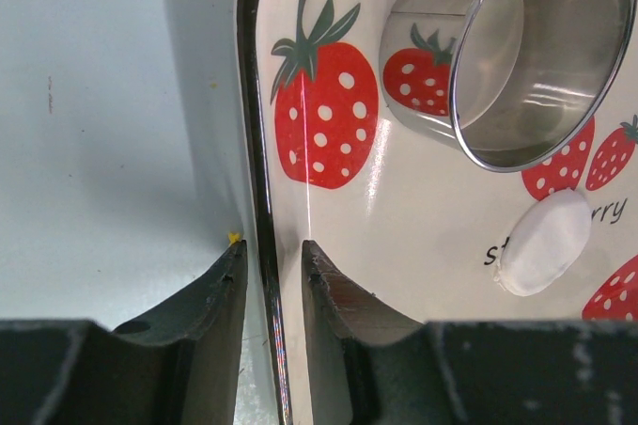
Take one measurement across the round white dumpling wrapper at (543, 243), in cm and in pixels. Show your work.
Real size ~ 6.5 cm
Opposite edges: (507, 290), (583, 194)
Size in the image = sqrt((583 - 507)**2 + (290 - 194)**2) = 122 px
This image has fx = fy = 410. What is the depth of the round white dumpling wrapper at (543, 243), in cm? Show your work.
Depth = focal length * real size / size in the image = 410 * 6.5 / 122 = 21.8 cm
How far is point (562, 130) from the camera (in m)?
0.140
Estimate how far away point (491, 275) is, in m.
0.215
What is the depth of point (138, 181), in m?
0.127
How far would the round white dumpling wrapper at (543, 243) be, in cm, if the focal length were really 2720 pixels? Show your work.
Depth = focal length * real size / size in the image = 2720 * 6.5 / 122 = 144.9 cm
